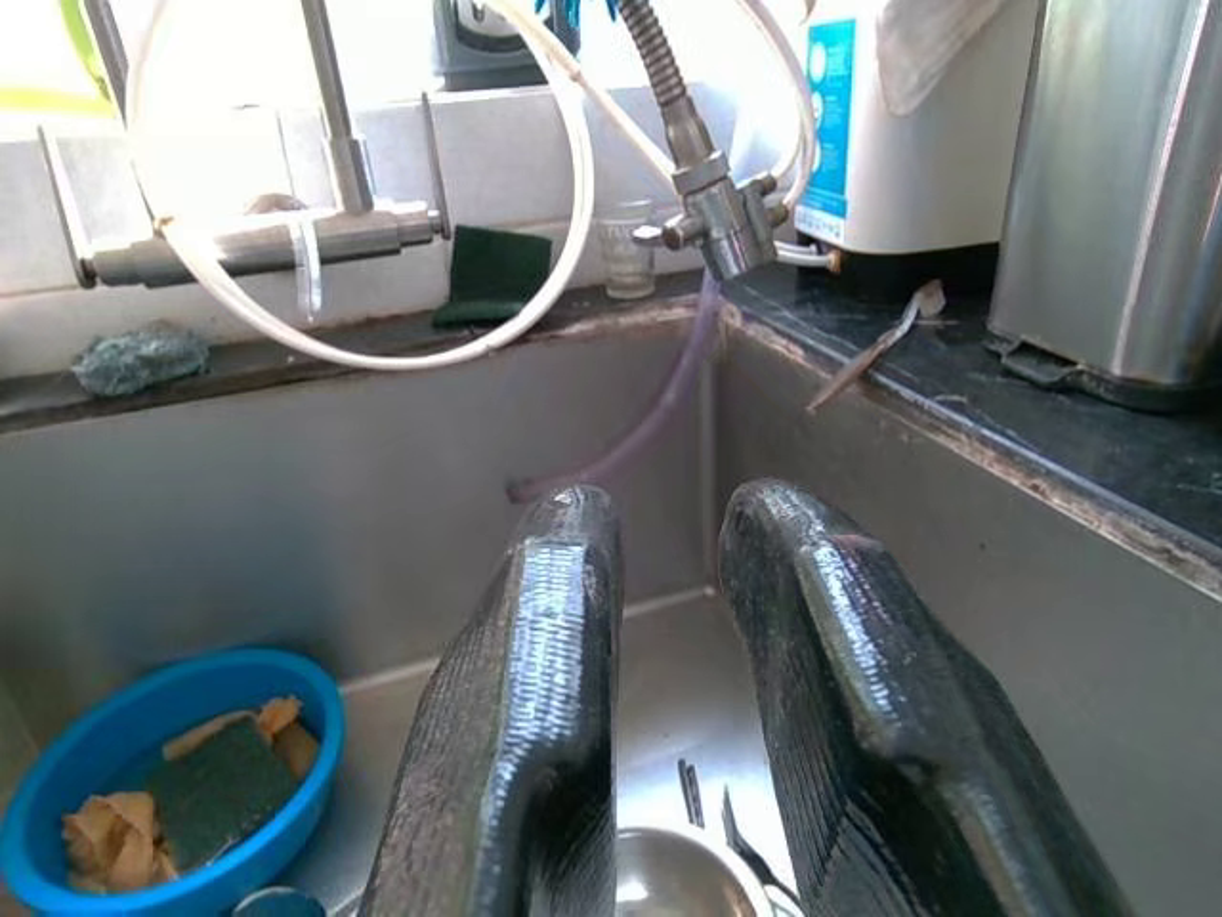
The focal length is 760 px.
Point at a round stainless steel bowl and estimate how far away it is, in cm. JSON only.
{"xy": [673, 874], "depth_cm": 37.4}
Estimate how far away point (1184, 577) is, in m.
0.222
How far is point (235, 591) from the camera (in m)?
0.476
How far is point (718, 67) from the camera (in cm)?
48.6
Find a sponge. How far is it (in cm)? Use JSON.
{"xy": [222, 791], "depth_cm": 42.6}
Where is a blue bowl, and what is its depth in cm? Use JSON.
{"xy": [104, 746], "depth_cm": 43.6}
